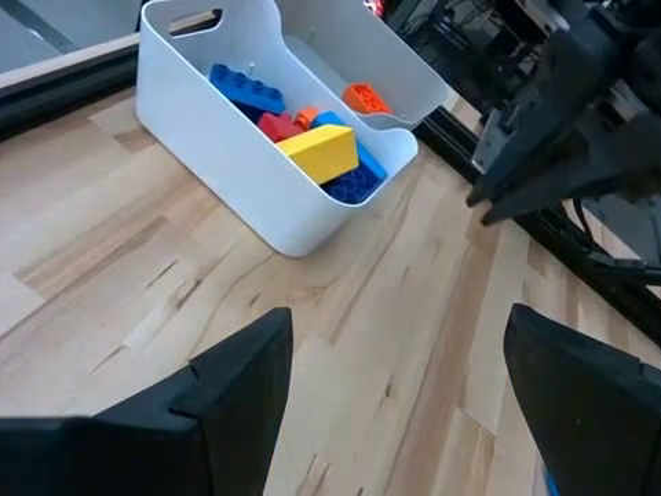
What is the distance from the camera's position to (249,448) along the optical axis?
7.7cm

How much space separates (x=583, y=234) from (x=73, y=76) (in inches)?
22.87

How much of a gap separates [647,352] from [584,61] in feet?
1.72

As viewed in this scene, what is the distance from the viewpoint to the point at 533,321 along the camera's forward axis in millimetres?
92

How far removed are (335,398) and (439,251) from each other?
0.20 meters

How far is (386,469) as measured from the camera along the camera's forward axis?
29.0 cm

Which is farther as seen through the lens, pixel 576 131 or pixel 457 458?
pixel 457 458

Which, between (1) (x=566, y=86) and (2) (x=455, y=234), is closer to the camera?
(1) (x=566, y=86)

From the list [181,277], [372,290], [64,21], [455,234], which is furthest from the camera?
[64,21]

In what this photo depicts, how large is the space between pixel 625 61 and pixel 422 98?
12.58 inches

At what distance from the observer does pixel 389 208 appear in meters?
0.44

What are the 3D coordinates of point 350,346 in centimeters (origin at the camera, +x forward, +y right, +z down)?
(33.0, 1.5, 7.3)

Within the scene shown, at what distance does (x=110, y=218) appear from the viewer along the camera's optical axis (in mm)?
293

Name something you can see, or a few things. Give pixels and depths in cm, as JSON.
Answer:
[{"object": "white bin", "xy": [271, 152], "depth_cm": 28.6}]

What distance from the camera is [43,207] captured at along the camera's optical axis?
275 mm

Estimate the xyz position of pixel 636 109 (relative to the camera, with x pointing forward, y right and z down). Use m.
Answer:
(0.179, 0.128, -0.058)

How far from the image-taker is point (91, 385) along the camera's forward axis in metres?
0.24

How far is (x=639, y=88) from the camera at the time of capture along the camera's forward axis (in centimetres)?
17.6
